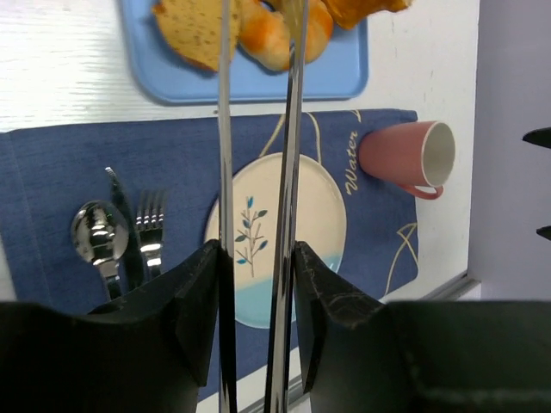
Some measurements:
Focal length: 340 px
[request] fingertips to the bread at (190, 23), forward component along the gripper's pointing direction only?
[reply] about 22.4 centimetres
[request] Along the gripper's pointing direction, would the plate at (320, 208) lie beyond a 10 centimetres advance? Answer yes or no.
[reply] yes
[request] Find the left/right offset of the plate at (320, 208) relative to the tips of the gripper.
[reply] right 7.0 centimetres
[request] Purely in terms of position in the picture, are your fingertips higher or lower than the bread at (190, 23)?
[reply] lower
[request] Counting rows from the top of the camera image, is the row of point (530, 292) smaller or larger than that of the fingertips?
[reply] larger
